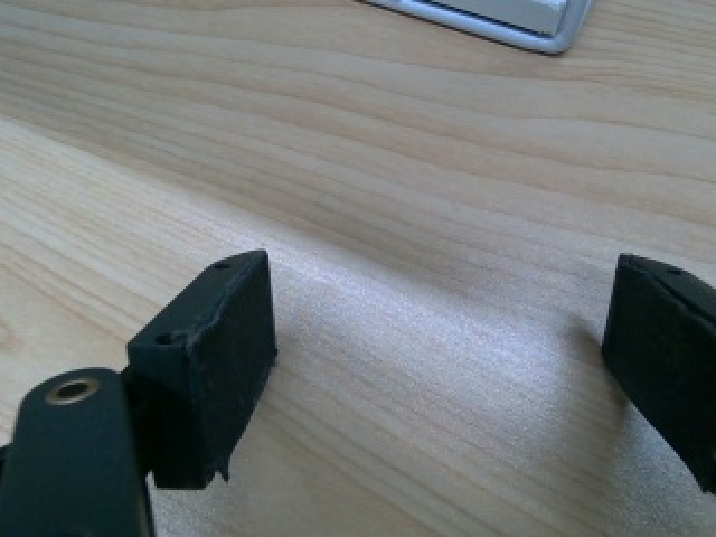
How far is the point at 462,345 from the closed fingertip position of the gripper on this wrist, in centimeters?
1.3

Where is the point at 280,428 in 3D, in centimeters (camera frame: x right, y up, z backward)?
(-1.5, -3.2, -10.0)

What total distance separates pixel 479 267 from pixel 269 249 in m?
0.05

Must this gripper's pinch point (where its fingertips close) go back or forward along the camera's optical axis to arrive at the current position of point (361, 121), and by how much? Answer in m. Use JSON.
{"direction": "forward", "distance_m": 0.026}

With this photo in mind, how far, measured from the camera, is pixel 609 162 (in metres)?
0.12

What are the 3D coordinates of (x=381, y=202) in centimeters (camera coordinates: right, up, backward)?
(0.6, 1.7, -12.4)

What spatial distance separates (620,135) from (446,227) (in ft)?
0.19

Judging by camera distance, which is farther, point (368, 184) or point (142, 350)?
point (368, 184)

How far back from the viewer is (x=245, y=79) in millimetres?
148

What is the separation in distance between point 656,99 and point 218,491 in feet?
0.50

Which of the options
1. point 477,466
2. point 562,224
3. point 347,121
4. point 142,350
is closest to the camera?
point 142,350

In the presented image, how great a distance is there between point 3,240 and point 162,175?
0.132 feet

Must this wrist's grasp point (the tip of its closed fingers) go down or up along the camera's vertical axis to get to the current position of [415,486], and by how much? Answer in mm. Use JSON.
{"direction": "down", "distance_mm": 36}

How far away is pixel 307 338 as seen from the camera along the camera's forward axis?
10.9 cm

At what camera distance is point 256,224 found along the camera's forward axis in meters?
0.12

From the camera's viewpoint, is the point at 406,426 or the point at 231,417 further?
the point at 406,426

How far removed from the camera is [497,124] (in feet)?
0.44

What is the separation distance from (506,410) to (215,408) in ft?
0.19

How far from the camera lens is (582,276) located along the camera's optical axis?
111 millimetres

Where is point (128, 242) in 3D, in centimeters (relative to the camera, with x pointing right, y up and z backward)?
(-5.6, 0.6, -12.4)

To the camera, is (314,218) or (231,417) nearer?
(231,417)

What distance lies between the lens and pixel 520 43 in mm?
145

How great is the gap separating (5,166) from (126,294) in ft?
0.19

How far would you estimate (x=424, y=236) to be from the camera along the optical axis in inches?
4.68

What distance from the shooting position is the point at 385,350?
0.348 ft

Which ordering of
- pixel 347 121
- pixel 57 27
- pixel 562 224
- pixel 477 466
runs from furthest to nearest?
1. pixel 57 27
2. pixel 347 121
3. pixel 562 224
4. pixel 477 466

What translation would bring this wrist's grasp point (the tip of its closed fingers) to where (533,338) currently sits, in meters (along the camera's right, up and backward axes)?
(0.020, -0.009, 0.006)
